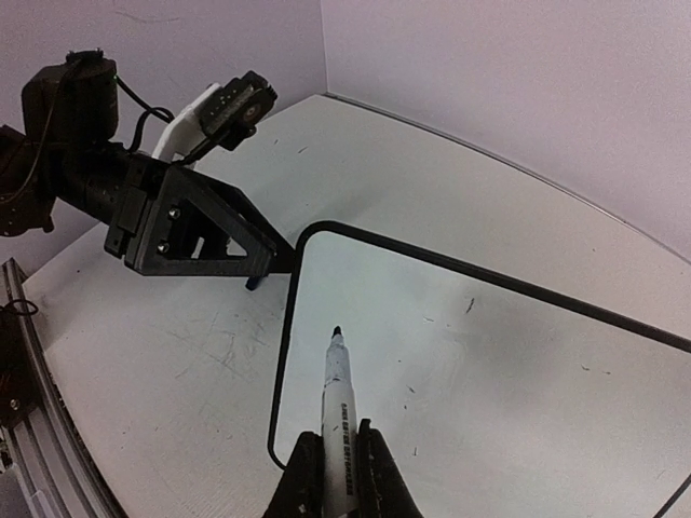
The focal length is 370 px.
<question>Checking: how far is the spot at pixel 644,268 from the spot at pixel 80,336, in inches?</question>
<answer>30 inches</answer>
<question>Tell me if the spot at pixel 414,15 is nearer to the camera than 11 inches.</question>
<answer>no</answer>
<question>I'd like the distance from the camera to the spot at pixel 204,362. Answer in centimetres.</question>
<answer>37 centimetres</answer>
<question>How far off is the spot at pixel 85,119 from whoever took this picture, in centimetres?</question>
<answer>20 centimetres</answer>
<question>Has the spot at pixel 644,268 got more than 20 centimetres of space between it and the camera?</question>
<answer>yes</answer>
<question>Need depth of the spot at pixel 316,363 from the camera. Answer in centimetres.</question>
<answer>23 centimetres</answer>
